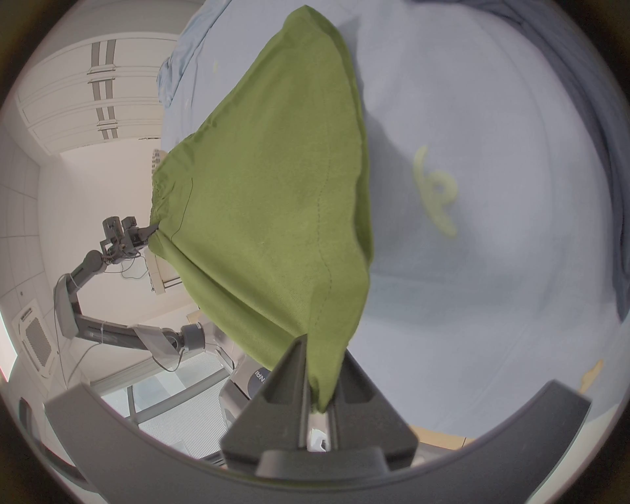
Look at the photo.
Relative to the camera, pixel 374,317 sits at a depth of 12.0 centimeters.
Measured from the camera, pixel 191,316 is 264.9 centimeters away.
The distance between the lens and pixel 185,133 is 33.5 centimeters.
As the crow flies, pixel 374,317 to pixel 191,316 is 364.4 centimeters.
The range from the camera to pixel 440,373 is 9.1 centimeters.
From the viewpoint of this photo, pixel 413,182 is 8.4 centimeters away.
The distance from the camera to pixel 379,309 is 11.7 centimeters.
